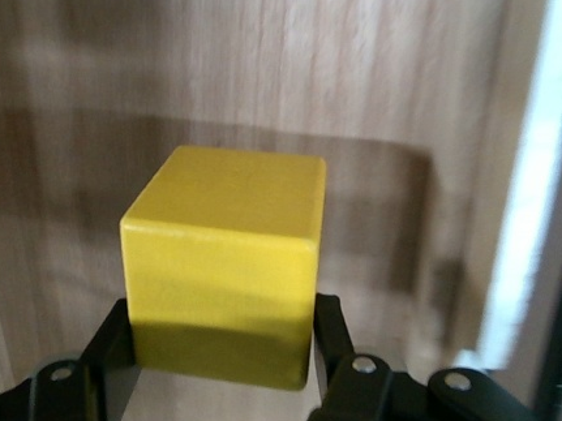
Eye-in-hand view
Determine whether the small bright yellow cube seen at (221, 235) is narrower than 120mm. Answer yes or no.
Yes
